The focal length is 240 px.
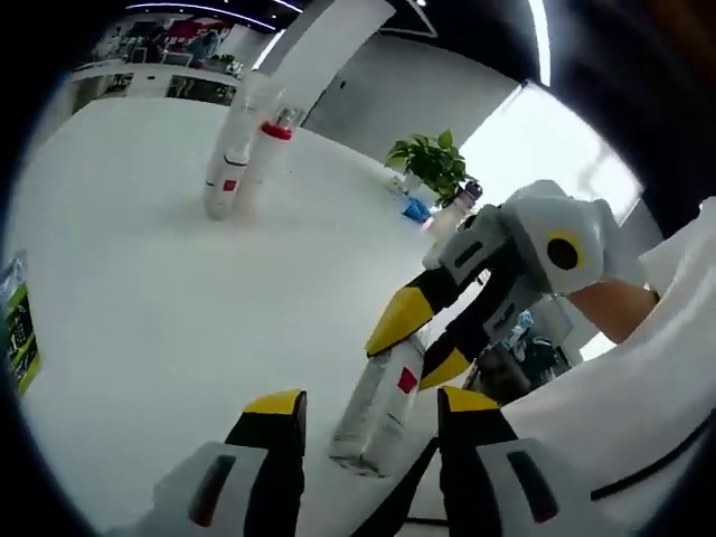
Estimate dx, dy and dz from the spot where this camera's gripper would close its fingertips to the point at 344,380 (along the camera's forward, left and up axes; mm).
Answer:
(93, 22, -44)

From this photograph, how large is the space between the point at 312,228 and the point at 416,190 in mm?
548

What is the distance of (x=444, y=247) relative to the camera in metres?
0.15

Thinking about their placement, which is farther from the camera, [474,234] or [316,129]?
[316,129]

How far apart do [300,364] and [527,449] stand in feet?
0.63

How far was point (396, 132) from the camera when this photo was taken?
7.585ft

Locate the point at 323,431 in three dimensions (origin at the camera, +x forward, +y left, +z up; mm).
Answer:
(168, 37, -123)

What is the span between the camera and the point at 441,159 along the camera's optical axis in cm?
81.5

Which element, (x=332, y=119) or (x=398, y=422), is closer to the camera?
(x=398, y=422)

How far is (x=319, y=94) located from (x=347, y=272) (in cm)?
277.7

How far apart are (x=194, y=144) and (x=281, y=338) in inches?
17.52

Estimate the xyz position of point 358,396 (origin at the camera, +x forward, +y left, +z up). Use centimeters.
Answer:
(11.4, 0.5, -5.9)

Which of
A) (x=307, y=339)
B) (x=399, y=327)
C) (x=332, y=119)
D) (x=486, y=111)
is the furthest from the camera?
(x=332, y=119)

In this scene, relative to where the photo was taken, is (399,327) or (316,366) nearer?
(399,327)

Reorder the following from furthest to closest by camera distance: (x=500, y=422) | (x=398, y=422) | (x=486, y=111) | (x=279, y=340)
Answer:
(x=486, y=111) → (x=279, y=340) → (x=398, y=422) → (x=500, y=422)

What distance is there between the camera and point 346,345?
252mm

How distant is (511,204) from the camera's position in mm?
132

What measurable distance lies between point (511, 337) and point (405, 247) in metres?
1.05

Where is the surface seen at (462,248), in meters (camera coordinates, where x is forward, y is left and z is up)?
(0.147, -0.062, 0.023)

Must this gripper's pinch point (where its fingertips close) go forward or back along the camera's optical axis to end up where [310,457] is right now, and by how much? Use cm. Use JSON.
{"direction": "forward", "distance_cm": 2.0}

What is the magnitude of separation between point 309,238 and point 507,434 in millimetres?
341

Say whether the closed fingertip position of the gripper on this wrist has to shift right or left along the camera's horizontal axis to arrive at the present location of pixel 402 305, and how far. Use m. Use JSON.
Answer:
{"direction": "right", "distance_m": 0.023}

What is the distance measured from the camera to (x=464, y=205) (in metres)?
0.79

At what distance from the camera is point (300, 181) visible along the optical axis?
0.47m

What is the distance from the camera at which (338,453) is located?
87 millimetres

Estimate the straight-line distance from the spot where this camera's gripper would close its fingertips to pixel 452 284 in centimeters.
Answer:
7.8

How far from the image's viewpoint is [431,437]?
0.731ft
